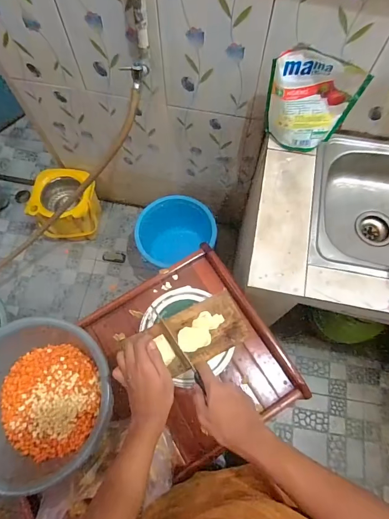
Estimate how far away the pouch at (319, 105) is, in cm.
79.0
